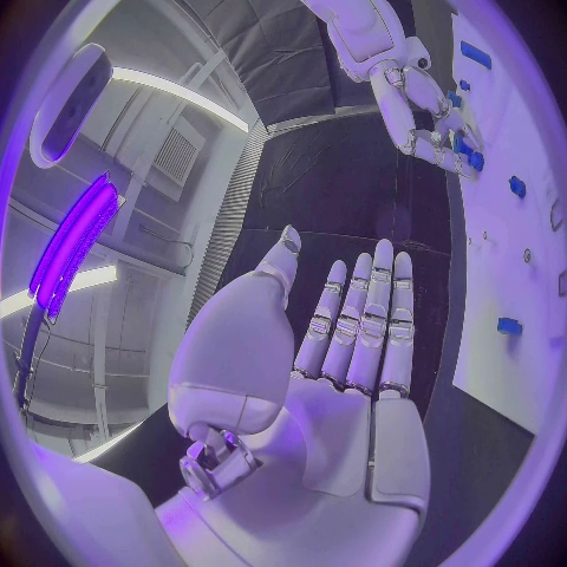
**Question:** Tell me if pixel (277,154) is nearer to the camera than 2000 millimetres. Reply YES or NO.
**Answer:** YES

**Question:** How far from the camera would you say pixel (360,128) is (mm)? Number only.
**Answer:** 755

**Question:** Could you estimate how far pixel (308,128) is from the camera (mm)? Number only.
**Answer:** 996

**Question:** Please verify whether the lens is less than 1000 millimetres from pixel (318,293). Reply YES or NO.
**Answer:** YES

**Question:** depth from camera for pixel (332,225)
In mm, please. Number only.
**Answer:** 769

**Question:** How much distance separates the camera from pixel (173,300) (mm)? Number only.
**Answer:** 1746

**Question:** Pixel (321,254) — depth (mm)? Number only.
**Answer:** 774

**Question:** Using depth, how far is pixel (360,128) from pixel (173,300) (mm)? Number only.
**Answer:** 2361

